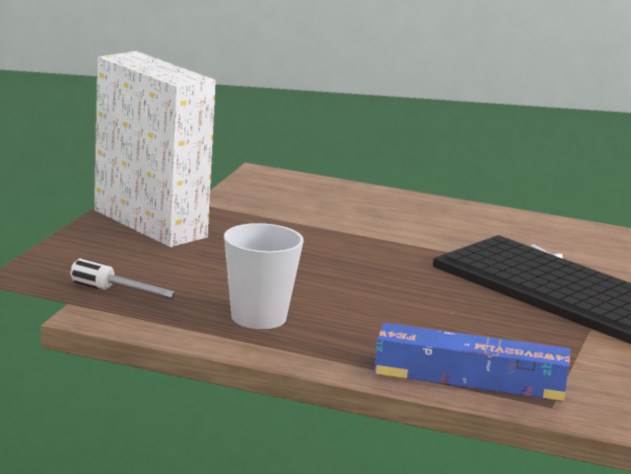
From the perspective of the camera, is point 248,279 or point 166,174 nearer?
point 248,279

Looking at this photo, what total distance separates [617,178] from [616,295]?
280.3 centimetres

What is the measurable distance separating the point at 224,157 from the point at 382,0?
0.948 meters

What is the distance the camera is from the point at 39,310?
3416 mm

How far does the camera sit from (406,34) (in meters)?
5.157

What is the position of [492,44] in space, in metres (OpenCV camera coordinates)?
(0.579, -0.627, 5.170)

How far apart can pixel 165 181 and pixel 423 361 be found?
0.453 meters

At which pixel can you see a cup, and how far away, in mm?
[261, 273], 1683 mm

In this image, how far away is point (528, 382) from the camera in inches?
63.10

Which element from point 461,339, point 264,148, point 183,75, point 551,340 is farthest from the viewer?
point 264,148

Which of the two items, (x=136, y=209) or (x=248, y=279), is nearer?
(x=248, y=279)

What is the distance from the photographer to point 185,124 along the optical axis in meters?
1.880

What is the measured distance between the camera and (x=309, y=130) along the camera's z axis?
480.0 cm

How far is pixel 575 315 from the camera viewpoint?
1.790 meters

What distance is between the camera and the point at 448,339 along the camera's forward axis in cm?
162.9

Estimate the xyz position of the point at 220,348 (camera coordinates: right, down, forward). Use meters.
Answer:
(-0.100, 0.117, 1.666)

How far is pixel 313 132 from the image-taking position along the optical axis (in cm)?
478.3

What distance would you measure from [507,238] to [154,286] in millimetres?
482
